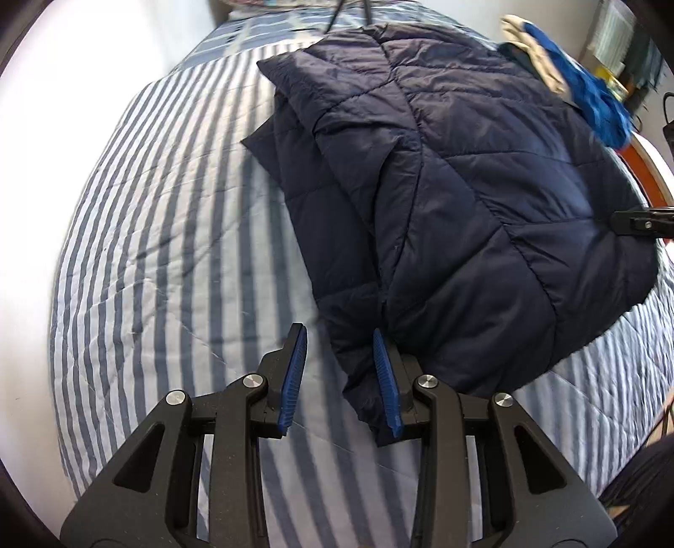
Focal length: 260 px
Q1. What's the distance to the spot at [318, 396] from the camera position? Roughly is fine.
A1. 5 in

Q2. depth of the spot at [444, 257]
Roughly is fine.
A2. 4 in

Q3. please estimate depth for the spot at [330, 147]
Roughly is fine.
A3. 5 in

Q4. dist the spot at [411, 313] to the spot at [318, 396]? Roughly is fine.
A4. 3 in

